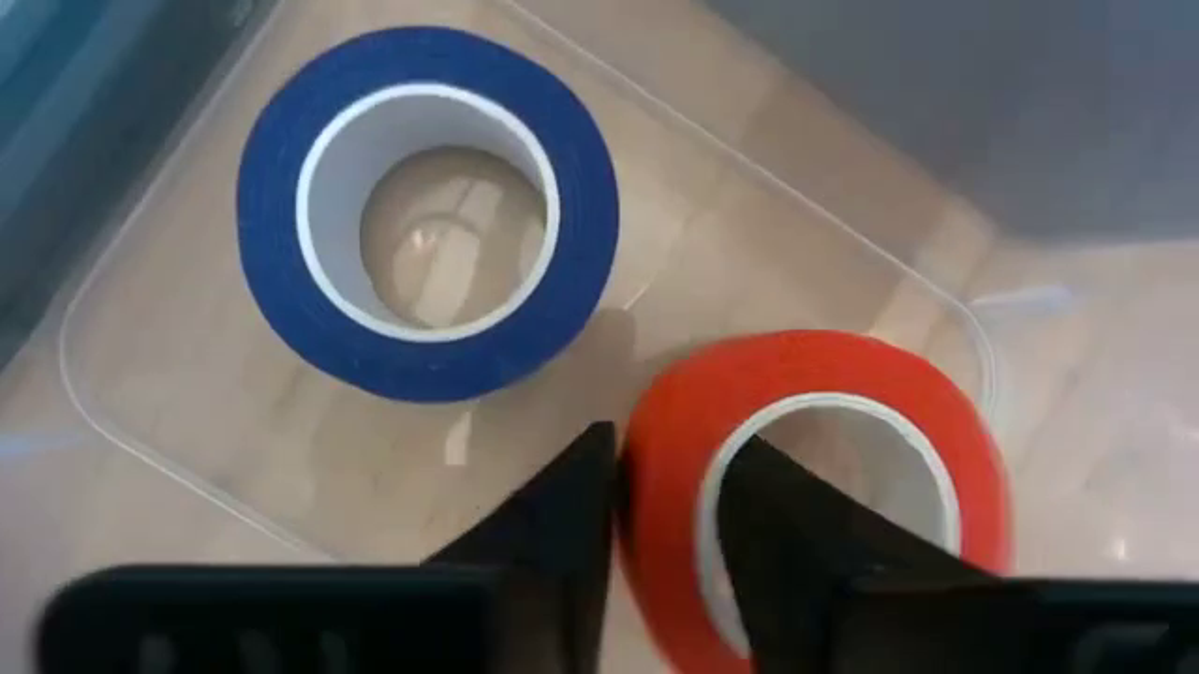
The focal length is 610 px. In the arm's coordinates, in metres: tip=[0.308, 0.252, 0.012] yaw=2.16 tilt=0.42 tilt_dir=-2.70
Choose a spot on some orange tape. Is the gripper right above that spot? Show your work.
Orange tape: pixel (763, 367)
Where the gripper would land: (661, 448)
Error right in the picture: about 0.014 m
Error up in the picture: about 0.014 m
Picture right, in the arm's axes = (cos(yaw), sin(yaw)) = (cos(2.16), sin(2.16)) = (-0.556, 0.831)
Picture up, in the arm's axes = (-sin(yaw), cos(yaw)) = (-0.831, -0.556)
Move = error right * picture right + error up * picture up = 0.014 * (-0.556, 0.831) + 0.014 * (-0.831, -0.556) = (-0.019, 0.004) m
New position = tip + move = (0.308, 0.252) + (-0.019, 0.004) = (0.289, 0.256) m
Length of the move = sqrt((-0.019)^2 + 0.004^2) = 0.019 m
Lined up (within 0.02 m)? 0.019 < 0.02, so yes
